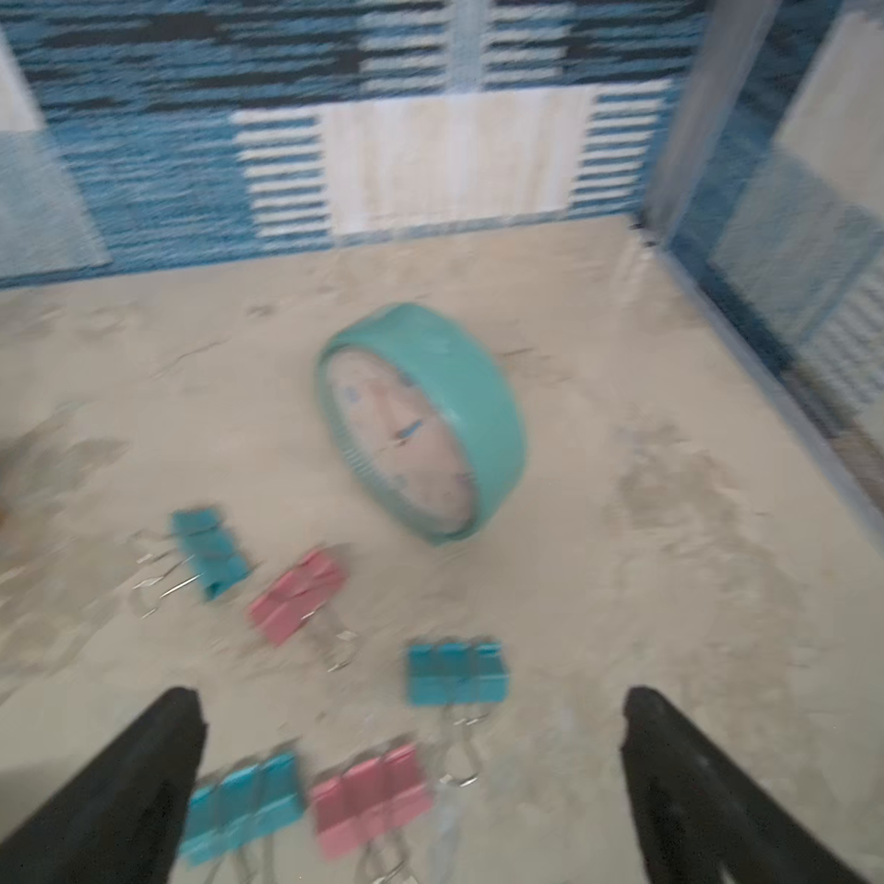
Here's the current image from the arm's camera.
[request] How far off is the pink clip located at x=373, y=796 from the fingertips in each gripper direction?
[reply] 1.8 centimetres to the left / 15.0 centimetres down / 7.2 centimetres forward
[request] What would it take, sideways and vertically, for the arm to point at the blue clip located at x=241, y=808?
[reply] 7.7 centimetres to the left / 15.0 centimetres down
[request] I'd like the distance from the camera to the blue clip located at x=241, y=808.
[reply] About 22.2 centimetres
